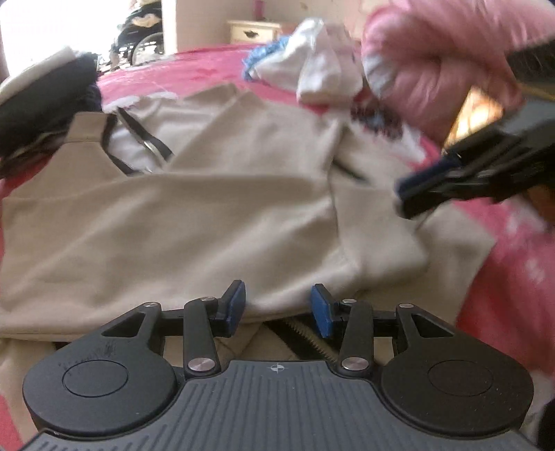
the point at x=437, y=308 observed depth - 7 inches.
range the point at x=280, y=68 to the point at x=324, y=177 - 15 inches.
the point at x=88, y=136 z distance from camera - 11 inches.
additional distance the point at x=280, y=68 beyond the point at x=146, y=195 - 11 inches.
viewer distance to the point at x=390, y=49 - 14 inches.
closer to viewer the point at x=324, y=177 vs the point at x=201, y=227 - The point at x=201, y=227.
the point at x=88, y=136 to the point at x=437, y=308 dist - 18 inches.
